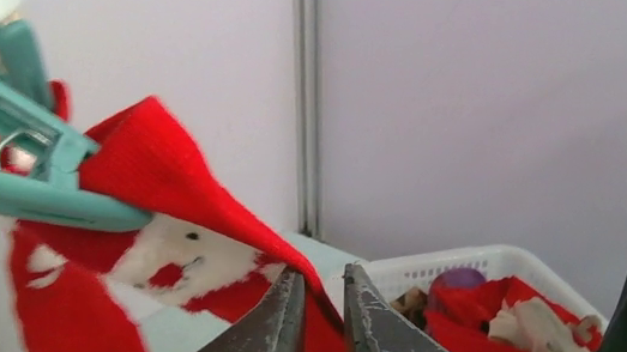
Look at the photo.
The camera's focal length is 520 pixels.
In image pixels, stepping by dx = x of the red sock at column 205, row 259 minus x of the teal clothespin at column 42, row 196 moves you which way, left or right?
right
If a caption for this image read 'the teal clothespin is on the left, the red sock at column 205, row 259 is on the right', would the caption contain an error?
no
